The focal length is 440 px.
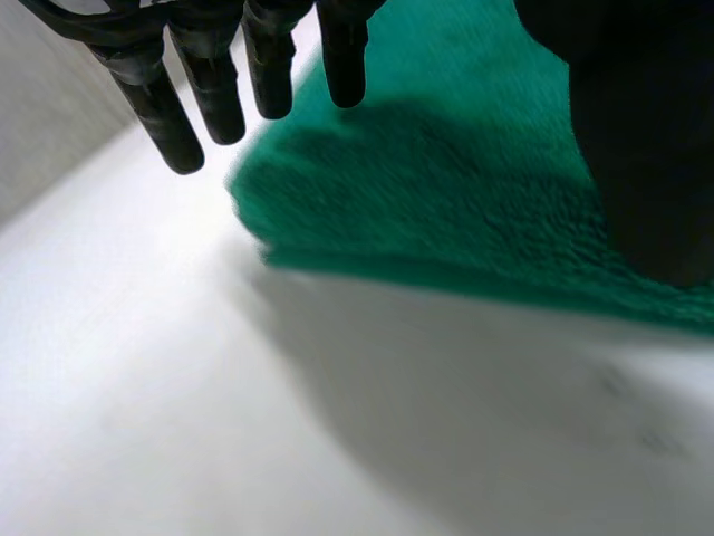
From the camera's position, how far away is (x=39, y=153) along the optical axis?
0.554 meters

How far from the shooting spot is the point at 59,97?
0.548 meters

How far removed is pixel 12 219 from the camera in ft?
1.831

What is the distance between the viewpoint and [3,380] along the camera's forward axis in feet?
0.859

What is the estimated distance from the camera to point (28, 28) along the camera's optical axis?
51.1 centimetres

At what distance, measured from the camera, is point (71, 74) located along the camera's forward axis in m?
0.547

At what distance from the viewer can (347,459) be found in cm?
17.6

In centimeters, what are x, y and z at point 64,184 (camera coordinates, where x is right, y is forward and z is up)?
(-37.6, 55.6, 11.1)

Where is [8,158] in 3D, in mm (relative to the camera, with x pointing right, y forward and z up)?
(-433, 537, 141)

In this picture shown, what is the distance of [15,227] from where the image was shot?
20.39 inches

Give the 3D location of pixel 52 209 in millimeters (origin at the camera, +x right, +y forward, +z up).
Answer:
(-330, 469, 67)

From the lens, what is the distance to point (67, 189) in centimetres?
51.5
